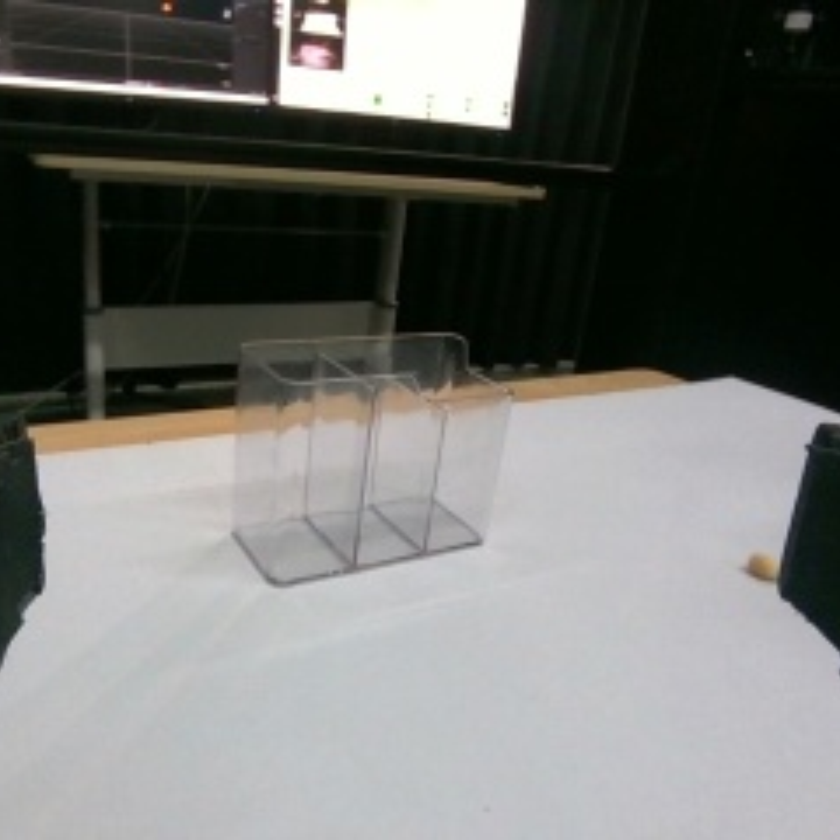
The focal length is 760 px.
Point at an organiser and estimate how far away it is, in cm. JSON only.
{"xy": [372, 421], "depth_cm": 34.4}
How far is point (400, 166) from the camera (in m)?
1.271
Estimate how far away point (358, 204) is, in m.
2.219
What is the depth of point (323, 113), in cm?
172.9
